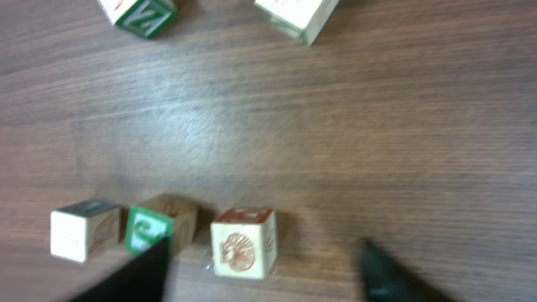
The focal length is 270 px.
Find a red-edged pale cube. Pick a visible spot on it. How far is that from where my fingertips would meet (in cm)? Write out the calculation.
Where the fingertips would meet: pixel (265, 250), depth ~ 9.5 cm
Red-edged pale cube: pixel (243, 227), depth ~ 14.4 cm
Ahead = object depth - fingertip depth = 14.4 - 9.5 = 4.9 cm
Right of the fingertips ~ -1.2 cm
Down from the fingertips ~ 0.6 cm
Straight-line distance = sqrt(ahead**2 + right**2 + down**2) = sqrt(4.9**2 + (-1.2)**2 + 0.6**2) = 5.1 cm
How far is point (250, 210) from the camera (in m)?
0.17
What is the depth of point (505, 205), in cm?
13.8
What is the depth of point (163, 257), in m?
0.08
